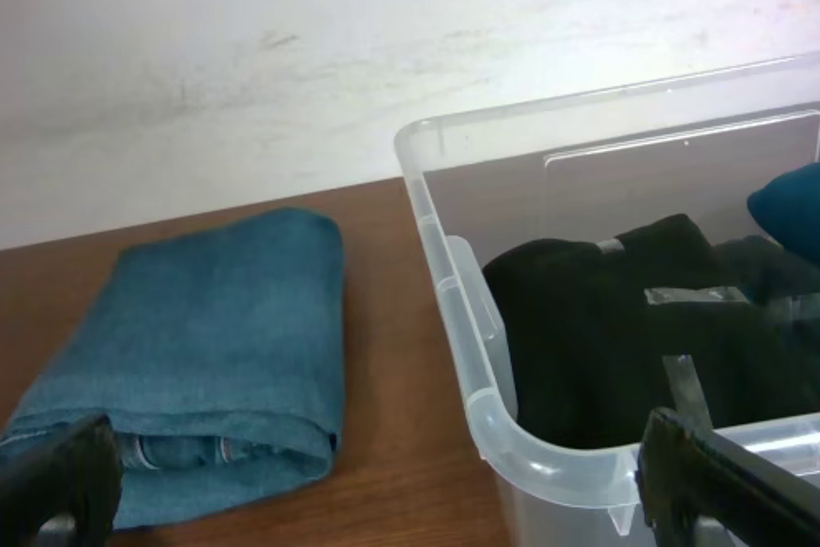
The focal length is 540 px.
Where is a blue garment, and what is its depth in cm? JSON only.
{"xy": [201, 357], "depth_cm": 31.7}
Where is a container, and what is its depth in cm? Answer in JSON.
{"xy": [575, 166], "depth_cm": 36.9}
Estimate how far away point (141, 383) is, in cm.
30.2
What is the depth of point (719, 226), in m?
0.397
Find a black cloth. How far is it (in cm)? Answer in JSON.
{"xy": [590, 338], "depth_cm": 24.8}
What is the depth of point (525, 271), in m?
0.311
